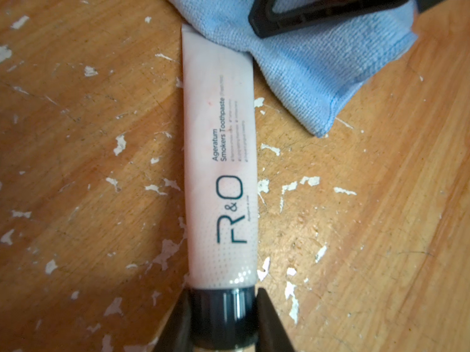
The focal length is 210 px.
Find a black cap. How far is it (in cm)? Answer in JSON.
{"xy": [223, 309], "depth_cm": 8.0}
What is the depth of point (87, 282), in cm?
10.0
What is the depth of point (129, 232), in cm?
10.9
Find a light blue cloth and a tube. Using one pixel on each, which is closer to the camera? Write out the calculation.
Light blue cloth: at (316, 63), depth ~ 13.4 cm
Tube: at (221, 156), depth ~ 10.5 cm
Comparison: 10.5 < 13.4
Answer: tube
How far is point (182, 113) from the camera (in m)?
0.128
